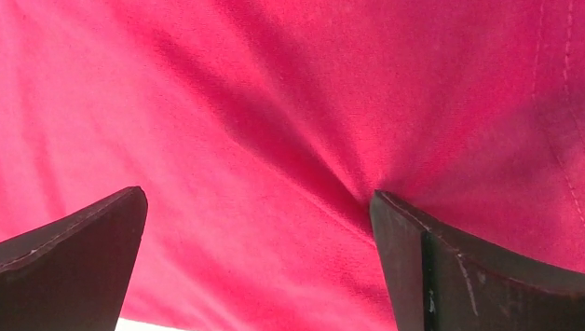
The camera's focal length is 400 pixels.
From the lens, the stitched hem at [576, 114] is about 11 centimetres away.
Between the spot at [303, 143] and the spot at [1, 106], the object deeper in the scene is the spot at [1, 106].
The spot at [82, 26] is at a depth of 17 centimetres.
